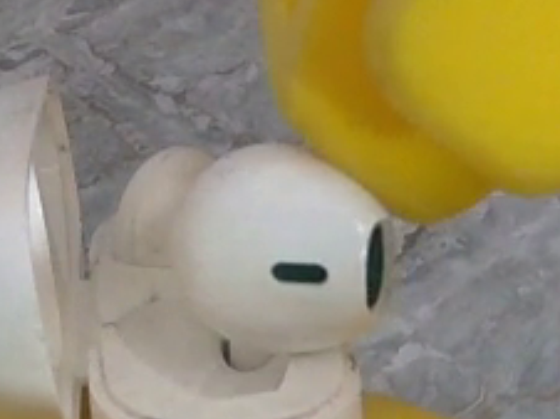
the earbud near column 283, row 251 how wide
About 15 mm

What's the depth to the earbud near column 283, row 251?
About 65 mm

